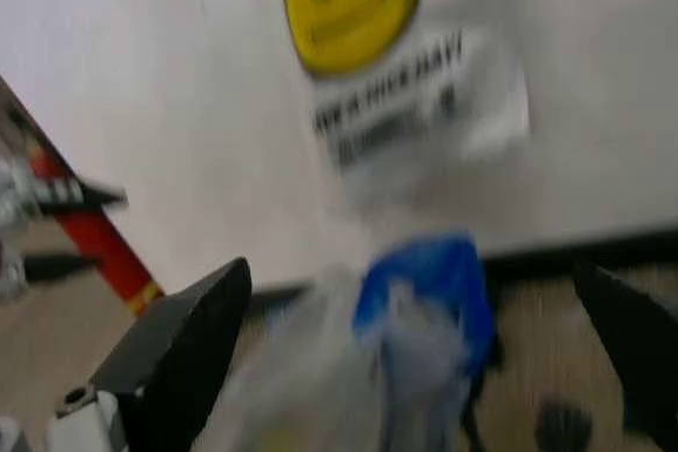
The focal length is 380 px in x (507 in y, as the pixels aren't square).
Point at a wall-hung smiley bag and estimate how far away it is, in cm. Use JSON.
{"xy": [409, 63], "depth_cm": 42.9}
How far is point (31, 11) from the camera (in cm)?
64.6
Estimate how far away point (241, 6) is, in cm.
50.8
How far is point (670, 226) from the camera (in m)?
0.447
